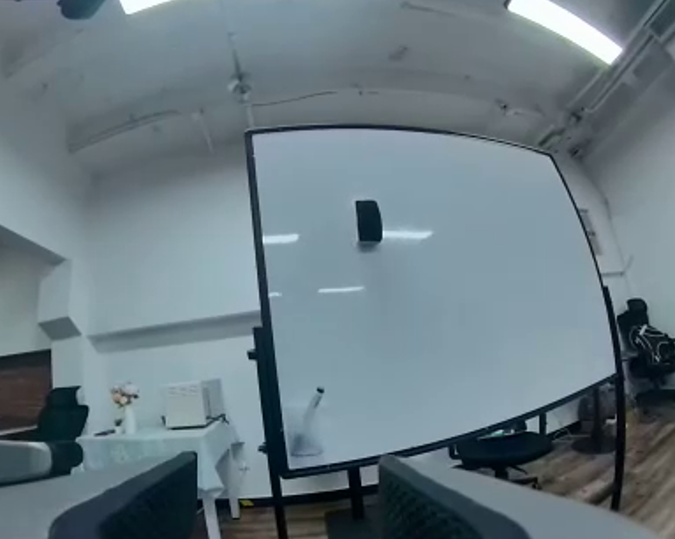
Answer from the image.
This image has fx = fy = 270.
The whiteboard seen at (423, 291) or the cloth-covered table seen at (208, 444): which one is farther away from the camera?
That would be the cloth-covered table.
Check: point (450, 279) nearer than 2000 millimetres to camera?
Yes.
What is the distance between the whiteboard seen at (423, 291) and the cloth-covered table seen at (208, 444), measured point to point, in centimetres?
About 126.5 centimetres, straight-line.
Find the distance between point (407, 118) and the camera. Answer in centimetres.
The depth is 257.9 centimetres.
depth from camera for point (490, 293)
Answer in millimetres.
Maybe 696 millimetres.
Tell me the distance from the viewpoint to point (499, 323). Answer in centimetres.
Roughly 67.1 centimetres.
